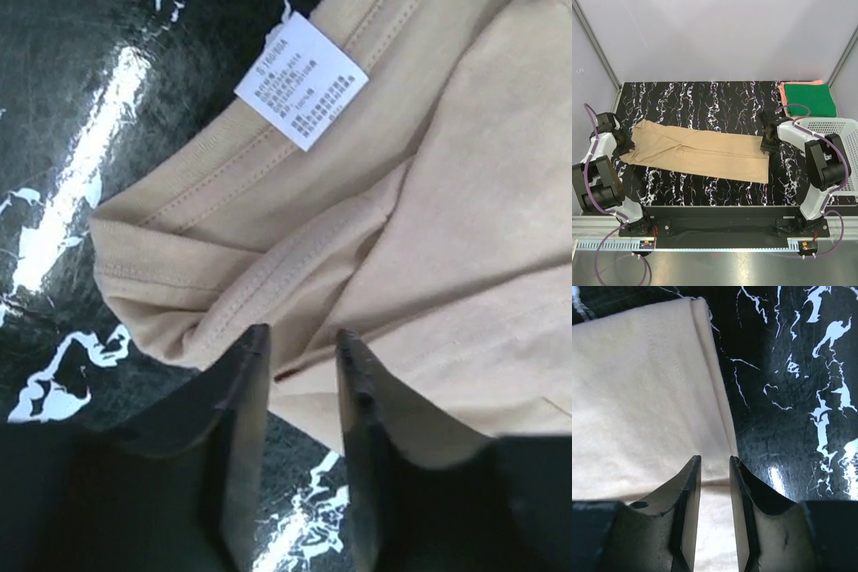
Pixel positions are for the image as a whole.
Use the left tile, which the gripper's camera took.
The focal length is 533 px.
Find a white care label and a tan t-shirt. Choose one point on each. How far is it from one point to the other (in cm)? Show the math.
White care label: at (301, 82), depth ≈ 16.8 cm
Tan t-shirt: at (528, 214), depth ≈ 20.4 cm
Difference in the image plane ≈ 9.5 cm
Depth difference = 20.4 - 16.8 = 3.6 cm
Total distance = √(difference in the image plane² + depth difference²) = √(9.5² + 3.6²) = 10.2 cm
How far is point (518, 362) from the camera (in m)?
0.210
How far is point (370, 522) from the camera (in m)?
0.085
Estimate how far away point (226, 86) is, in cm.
16.9
